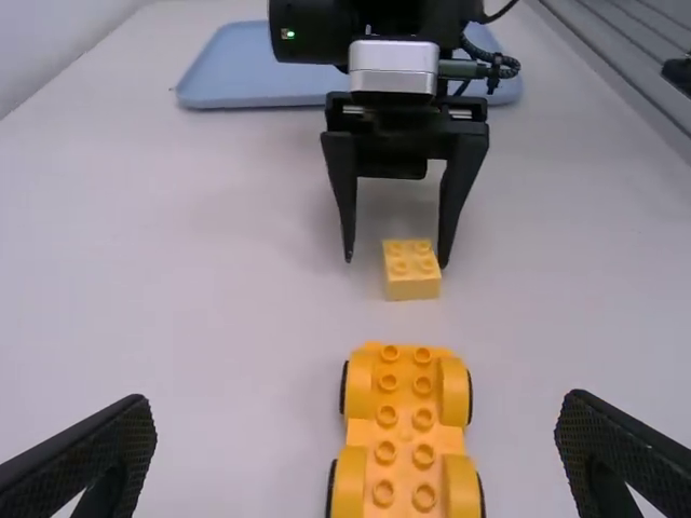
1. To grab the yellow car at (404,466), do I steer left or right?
From what I can see, right.
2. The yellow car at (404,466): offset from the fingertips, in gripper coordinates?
It's 20 mm right, 81 mm down and 50 mm forward in the gripper's frame.
